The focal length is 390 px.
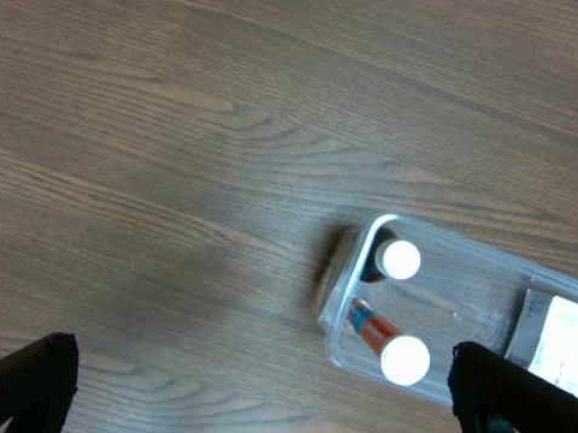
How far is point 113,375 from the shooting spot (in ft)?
1.232

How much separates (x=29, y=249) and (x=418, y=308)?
402 millimetres

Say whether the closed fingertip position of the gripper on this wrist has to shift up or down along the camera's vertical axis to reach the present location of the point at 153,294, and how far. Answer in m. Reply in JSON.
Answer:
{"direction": "down", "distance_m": 0.044}

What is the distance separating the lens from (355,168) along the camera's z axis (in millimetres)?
418

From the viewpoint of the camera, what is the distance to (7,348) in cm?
36.0

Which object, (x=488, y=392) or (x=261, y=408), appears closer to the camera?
(x=488, y=392)

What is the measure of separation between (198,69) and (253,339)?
0.283 metres

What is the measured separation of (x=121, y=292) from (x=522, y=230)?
0.433m

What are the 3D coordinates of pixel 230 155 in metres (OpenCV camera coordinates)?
(-0.060, -0.062, 0.398)

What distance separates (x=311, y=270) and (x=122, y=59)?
0.288 metres

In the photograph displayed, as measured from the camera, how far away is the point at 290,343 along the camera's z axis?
0.404m

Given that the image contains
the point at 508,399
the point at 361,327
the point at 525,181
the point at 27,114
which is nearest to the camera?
the point at 508,399

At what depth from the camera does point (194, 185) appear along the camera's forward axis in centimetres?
39.1

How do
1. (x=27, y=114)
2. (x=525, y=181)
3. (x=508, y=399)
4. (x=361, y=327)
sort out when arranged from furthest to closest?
(x=525, y=181) → (x=27, y=114) → (x=361, y=327) → (x=508, y=399)

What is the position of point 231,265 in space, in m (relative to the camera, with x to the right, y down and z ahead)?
(-0.059, 0.050, 0.396)

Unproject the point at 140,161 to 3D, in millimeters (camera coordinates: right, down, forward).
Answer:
(-150, -55, 383)

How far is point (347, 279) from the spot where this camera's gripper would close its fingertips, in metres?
0.239

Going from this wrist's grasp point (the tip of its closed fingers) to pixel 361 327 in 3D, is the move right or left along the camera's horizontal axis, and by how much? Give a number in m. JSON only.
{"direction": "right", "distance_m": 0.069}

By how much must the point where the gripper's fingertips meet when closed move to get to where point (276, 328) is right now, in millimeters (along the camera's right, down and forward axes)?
(-6, 82, 307)

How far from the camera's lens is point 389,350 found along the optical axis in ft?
0.896

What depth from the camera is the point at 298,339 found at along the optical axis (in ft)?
1.329

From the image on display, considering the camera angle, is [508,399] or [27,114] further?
[27,114]

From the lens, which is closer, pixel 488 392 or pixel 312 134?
pixel 488 392

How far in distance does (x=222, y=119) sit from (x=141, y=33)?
0.120m

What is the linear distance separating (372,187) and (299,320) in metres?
0.160

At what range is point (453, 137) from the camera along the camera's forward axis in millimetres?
436

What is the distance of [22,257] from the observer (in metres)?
0.364
